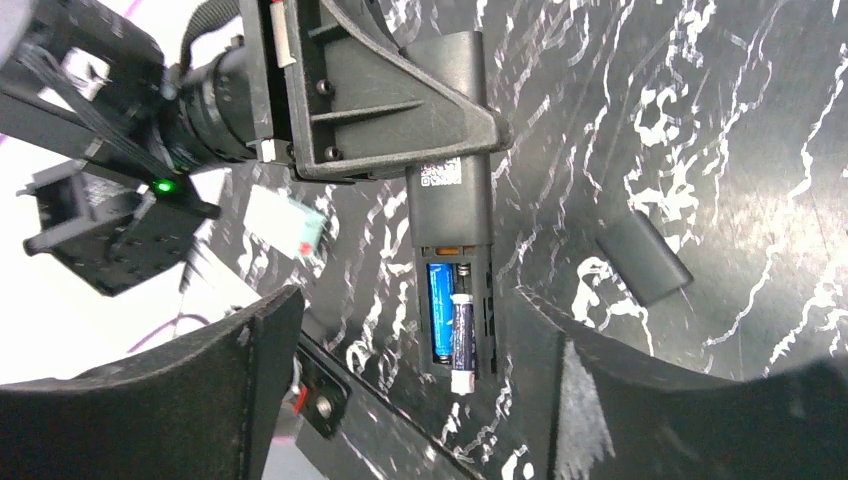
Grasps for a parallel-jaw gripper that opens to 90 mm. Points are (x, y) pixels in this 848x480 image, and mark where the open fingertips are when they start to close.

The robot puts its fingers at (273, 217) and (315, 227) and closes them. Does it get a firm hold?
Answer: No

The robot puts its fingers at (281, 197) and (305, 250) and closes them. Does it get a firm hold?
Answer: No

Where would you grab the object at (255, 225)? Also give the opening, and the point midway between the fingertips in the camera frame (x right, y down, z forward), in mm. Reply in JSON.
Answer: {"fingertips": [[298, 264], [313, 196]], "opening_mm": 87, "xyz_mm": [-147, -16, 534]}

